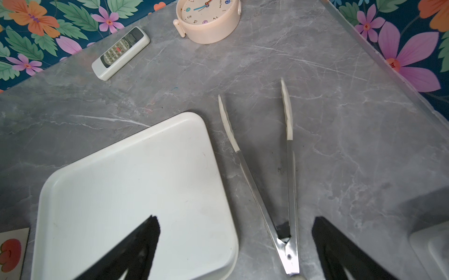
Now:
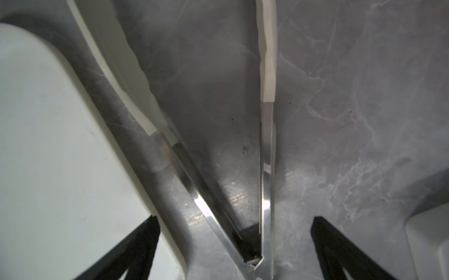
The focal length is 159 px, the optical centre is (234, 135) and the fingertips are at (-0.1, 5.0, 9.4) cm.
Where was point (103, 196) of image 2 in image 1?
[201, 189]
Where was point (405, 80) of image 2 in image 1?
[369, 137]
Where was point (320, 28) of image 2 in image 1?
[314, 113]
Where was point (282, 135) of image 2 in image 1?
[300, 163]
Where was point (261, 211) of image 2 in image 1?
[289, 209]
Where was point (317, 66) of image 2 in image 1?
[316, 129]
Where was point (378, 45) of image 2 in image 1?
[347, 120]
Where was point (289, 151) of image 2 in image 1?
[305, 172]
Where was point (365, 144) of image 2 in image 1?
[355, 171]
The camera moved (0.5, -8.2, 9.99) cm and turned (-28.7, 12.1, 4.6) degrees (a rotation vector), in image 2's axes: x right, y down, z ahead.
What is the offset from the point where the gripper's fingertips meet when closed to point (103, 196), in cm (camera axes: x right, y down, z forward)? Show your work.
Match in image 1: (201, 189)
Lens distortion: small
With the camera's turn undone = (201, 189) rotated by (28.7, -12.1, -4.6) degrees = (167, 112)
Disparity in y = 112 - 196 = -84 px
Pixels from centre = 112 - 135 = -23 px
Depth = (focal length * move down - pixels from centre * move ahead) / disparity = (159 * (-8.2) - (-23) * 9.99) / (-84) = (-1303.8 - (-229.77)) / (-84) = -1074.03 / (-84) = 12.8 cm
Right of the camera ≈ -10.7 cm
Down from the camera ≈ 4.6 cm
From the fingertips = (right, down, depth) - fingertips = (-10.7, 4.6, 12.8) - (-0.1, 5.0, 9.4) = (-10.6, -0.4, 3.4) cm
Between the fingers? no
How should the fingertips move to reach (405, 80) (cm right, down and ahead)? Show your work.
Match in image 1: (369, 137)
Lens distortion: small
With the camera's turn undone = (369, 137) rotated by (28.7, -12.1, -4.6) degrees = (329, 47)
Disparity in x = 329 - 405 = -76 px
Pixels from centre = 329 - 234 = 95 px
Depth = (focal length * move right - pixels from centre * move ahead) / disparity = (159 * 0.5 - 95 * 9.99) / (-76) = (79.5 - 949.05) / (-76) = -869.55 / (-76) = 11.4 cm
Right of the camera ≈ 12.4 cm
Down from the camera ≈ -3.8 cm
From the fingertips = (right, down, depth) - fingertips = (12.4, -3.8, 11.4) - (-0.1, 5.0, 9.4) = (12.5, -8.8, 2.0) cm
Between the fingers? no
